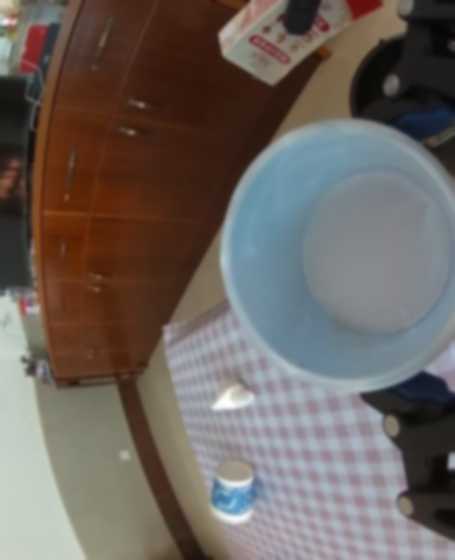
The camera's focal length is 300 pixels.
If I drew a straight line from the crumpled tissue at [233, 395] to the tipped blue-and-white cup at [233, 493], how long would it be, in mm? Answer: 145 mm
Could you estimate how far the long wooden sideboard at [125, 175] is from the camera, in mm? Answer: 881 mm
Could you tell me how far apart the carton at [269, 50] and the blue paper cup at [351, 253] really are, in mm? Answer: 150 mm
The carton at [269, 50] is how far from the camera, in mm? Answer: 156 mm
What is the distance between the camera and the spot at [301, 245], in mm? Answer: 122 mm
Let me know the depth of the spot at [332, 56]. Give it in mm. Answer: 708 mm
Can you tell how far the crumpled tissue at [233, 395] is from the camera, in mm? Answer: 349 mm
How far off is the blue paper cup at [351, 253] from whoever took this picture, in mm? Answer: 112 mm
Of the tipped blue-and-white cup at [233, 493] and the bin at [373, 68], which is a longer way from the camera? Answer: the bin
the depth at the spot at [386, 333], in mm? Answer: 105 mm
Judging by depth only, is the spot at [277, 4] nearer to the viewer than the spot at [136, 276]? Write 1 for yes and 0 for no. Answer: 1
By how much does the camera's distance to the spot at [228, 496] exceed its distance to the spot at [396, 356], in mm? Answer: 247 mm
